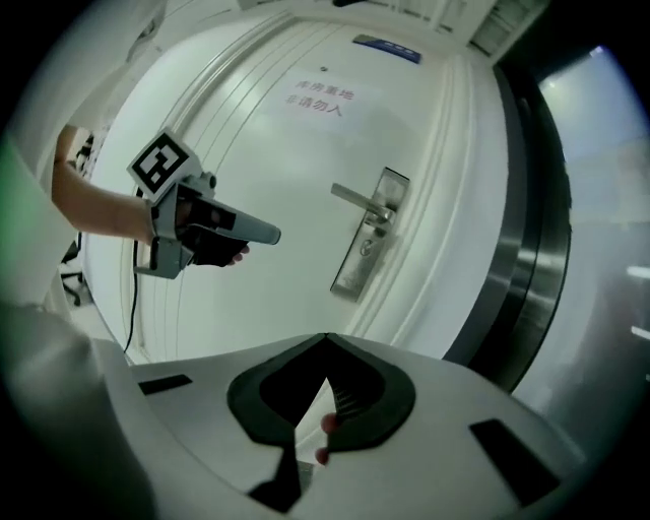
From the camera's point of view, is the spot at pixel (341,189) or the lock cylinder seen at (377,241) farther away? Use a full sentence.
Of the lock cylinder seen at (377,241) and the spot at pixel (341,189), the camera is farther from the lock cylinder seen at (377,241).

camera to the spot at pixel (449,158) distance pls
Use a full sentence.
From where the picture was taken, the spot at pixel (449,158) is about 28.6 cm away.

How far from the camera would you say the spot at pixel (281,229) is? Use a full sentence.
The spot at pixel (281,229) lies at roughly 36.0 cm from the camera.

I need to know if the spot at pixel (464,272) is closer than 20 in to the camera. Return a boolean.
True

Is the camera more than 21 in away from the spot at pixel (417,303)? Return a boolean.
False

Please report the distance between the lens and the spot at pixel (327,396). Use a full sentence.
Seen from the camera, the spot at pixel (327,396) lies at a depth of 35.1 cm.

